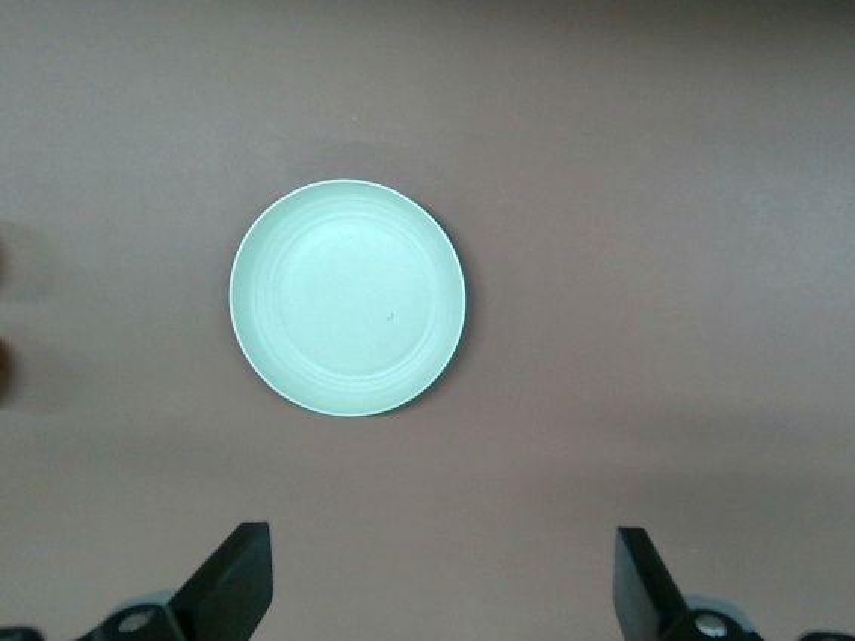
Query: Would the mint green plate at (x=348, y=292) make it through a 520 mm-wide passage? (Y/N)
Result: Y
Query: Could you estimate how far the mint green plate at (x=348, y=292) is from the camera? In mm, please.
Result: 576 mm
